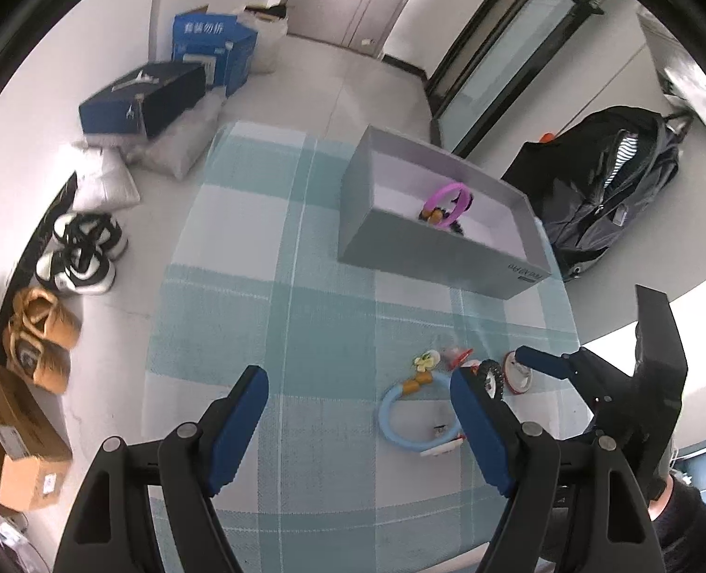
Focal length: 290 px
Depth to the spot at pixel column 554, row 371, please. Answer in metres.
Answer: 0.195
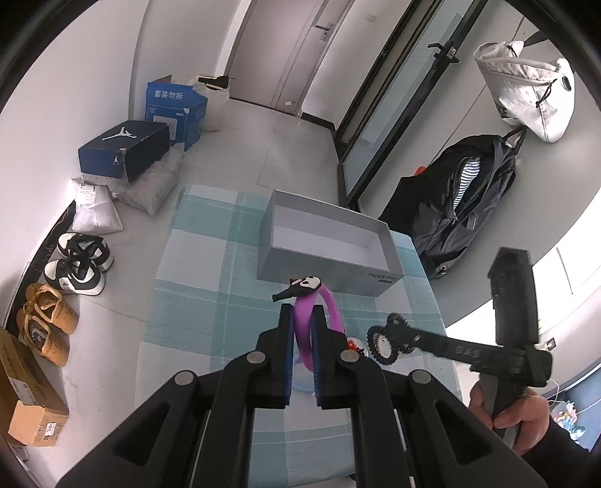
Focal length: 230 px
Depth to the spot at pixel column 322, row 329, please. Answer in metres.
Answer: 0.096
